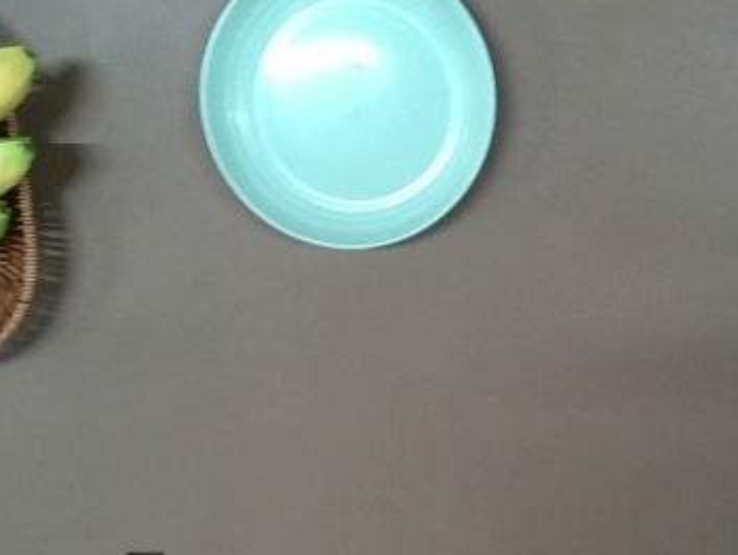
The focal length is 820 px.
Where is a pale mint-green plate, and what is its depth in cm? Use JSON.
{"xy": [348, 77], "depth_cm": 56.0}
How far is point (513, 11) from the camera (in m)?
0.548
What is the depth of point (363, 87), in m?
0.561
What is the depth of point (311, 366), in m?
0.615
